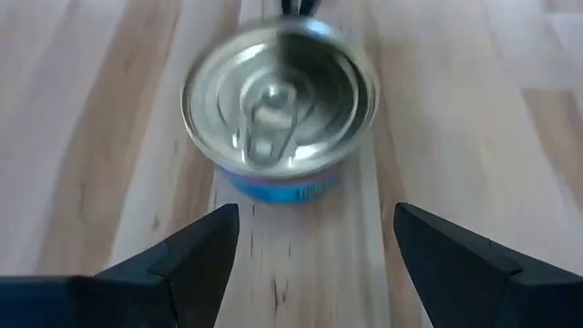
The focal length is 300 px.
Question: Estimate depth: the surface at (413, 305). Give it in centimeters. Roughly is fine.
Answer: Roughly 13 cm.

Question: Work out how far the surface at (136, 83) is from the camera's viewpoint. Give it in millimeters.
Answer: Roughly 185 mm.

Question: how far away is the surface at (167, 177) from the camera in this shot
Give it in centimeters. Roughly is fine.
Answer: Roughly 16 cm.

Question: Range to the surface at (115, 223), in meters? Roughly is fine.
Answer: Roughly 0.15 m.

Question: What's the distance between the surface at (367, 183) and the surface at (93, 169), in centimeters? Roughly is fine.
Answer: Roughly 15 cm.

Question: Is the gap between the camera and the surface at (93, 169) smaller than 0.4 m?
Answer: Yes.

